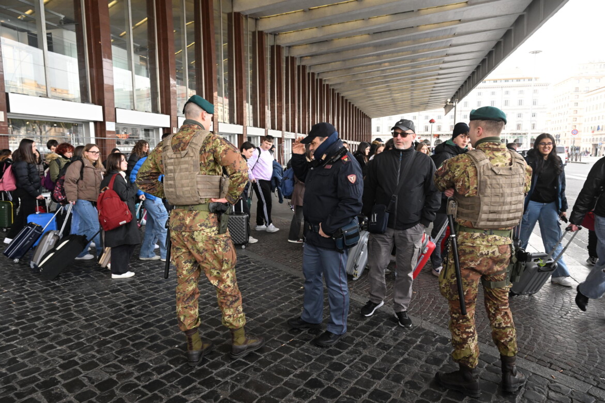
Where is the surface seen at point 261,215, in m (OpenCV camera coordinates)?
(-0.89, 0.31, 8.22)

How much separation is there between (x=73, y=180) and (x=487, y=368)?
219 inches

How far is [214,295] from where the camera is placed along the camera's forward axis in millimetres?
4484

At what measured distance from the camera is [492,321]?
276cm

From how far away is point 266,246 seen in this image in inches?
269

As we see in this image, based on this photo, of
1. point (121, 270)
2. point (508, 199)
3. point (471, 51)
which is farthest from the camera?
point (471, 51)

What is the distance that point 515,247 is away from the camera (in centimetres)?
296

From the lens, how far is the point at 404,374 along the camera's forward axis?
9.58 feet

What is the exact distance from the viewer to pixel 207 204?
2992 millimetres

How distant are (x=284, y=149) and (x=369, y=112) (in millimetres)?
41924

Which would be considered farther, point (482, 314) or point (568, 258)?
point (568, 258)

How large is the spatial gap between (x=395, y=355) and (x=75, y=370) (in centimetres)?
258

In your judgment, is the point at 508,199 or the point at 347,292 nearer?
the point at 508,199

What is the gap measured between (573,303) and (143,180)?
477cm

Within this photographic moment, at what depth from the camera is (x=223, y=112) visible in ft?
53.8

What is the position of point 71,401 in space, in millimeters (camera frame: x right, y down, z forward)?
(-1595, 1381, 2596)

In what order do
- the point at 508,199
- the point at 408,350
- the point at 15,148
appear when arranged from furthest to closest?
the point at 15,148
the point at 408,350
the point at 508,199

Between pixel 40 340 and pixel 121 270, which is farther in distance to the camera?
pixel 121 270

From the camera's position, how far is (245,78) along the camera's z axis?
1755 cm

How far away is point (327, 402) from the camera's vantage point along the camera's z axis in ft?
8.55

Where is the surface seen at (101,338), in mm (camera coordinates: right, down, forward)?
(-1854, 1259, 3467)

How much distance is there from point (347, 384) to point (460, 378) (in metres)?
0.81

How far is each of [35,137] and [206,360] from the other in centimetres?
843
